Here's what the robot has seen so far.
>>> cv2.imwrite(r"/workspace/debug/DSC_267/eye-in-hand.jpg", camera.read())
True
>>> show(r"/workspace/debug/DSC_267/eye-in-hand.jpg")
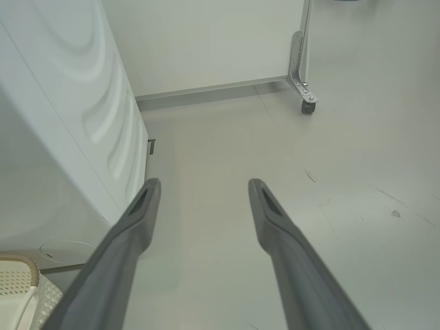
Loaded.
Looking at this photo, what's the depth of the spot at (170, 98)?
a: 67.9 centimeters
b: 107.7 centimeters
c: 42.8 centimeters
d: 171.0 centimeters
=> b: 107.7 centimeters
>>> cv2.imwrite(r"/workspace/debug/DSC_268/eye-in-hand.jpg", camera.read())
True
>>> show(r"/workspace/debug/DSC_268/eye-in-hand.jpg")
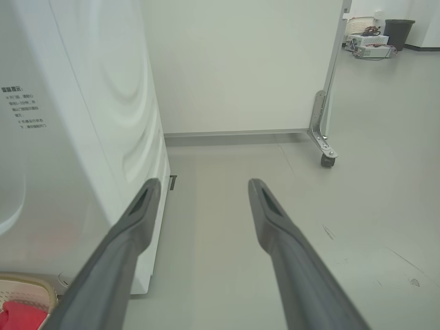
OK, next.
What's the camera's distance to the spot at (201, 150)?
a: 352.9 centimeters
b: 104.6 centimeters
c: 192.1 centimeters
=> b: 104.6 centimeters
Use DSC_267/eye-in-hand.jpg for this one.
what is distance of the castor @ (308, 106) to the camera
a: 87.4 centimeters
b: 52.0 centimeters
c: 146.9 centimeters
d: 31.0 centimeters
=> a: 87.4 centimeters
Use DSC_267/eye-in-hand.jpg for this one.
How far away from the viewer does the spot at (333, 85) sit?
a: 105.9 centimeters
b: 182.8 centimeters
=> a: 105.9 centimeters
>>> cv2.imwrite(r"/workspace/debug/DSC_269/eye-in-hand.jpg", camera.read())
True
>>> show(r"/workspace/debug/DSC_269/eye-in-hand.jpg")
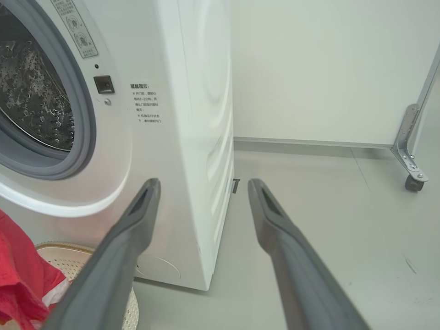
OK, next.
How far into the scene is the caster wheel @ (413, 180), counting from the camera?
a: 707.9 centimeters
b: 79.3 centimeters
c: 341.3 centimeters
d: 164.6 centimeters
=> b: 79.3 centimeters
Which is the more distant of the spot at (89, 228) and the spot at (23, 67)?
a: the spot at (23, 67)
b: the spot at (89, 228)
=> a: the spot at (23, 67)
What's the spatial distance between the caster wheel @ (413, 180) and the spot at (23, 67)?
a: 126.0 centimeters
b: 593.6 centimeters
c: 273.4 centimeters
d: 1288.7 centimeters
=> a: 126.0 centimeters
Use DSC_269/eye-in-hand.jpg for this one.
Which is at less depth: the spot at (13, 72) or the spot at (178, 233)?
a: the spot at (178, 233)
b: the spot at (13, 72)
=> a: the spot at (178, 233)
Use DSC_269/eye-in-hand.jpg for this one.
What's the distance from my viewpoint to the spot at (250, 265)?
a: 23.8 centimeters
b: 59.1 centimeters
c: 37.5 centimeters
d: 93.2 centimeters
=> b: 59.1 centimeters
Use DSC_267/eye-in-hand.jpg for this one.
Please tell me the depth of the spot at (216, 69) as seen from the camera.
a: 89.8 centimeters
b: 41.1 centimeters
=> a: 89.8 centimeters
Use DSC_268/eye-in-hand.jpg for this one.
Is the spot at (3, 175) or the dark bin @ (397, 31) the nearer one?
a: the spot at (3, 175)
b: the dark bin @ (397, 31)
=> a: the spot at (3, 175)
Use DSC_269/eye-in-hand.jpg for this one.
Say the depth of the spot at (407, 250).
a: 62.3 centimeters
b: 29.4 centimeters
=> a: 62.3 centimeters
